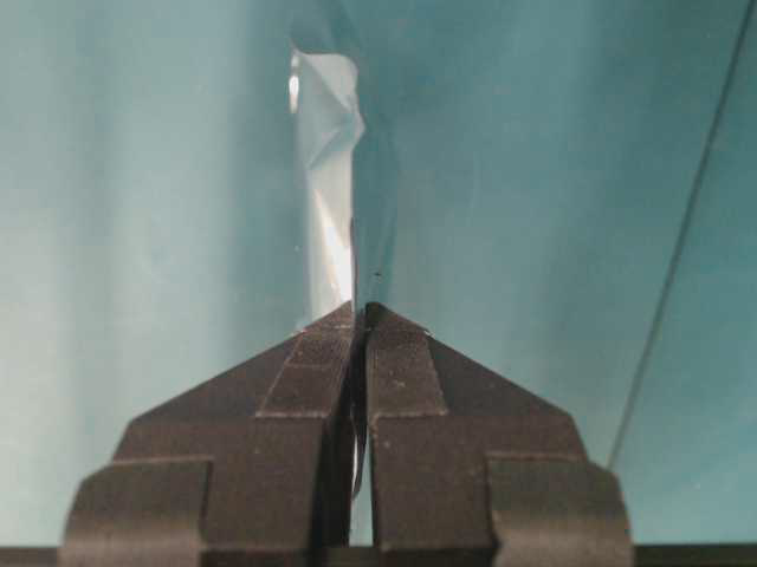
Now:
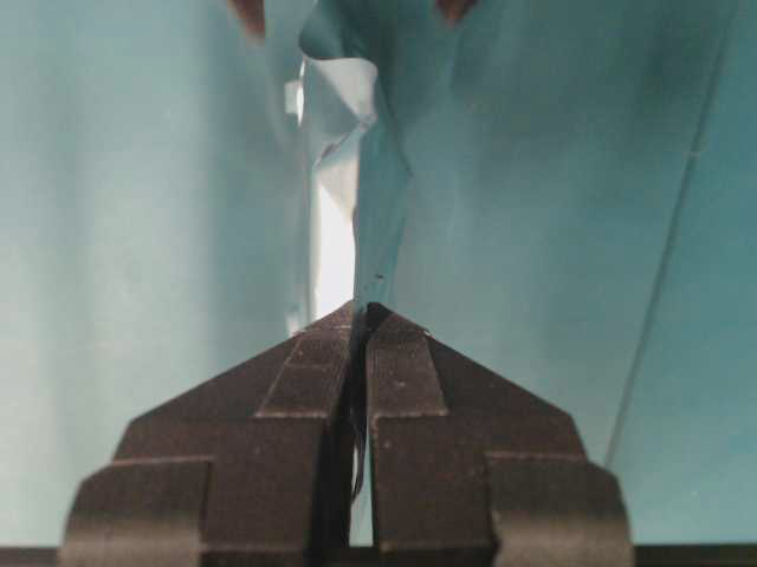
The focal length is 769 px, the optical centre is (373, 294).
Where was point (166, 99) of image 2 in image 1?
[196, 82]
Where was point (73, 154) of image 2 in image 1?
[103, 133]
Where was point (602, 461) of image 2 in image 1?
[605, 458]
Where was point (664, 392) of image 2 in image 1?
[670, 388]
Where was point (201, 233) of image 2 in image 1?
[224, 215]
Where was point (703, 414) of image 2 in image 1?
[707, 410]
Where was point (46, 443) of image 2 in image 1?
[61, 422]
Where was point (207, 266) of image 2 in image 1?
[228, 248]
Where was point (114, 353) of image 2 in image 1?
[132, 333]
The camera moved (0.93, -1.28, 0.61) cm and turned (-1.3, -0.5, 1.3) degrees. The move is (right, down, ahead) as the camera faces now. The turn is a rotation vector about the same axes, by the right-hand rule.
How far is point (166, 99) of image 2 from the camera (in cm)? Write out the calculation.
Match in image 1: (196, 82)
Lens distortion: small
Without the rotation = (196, 82) rotated by (1.3, 0.5, -1.3) degrees = (197, 68)
Shift in x = 197 − 166 = 31 px
Pixels from centre = 197 − 373 = -176 px
Depth = (focal length × move right − pixels from centre × move ahead) / shift = (769 × 0.93 − (-176) × 0.61) / 31 = (715.17 − (-107.36)) / 31 = 822.53 / 31 = 26.5 cm
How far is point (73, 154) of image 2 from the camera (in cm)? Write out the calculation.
Match in image 1: (103, 133)
Lens distortion: small
Without the rotation = (103, 133) rotated by (1.3, 0.5, -1.3) degrees = (105, 121)
Shift in y = 121 − 154 = -33 px
Pixels from centre = 121 − 294 = -173 px
Depth = (focal length × move down − pixels from centre × move ahead) / shift = (769 × (-1.28) − (-173) × 0.61) / (-33) = (-984.32 − (-105.53)) / (-33) = -878.79 / (-33) = 26.6 cm
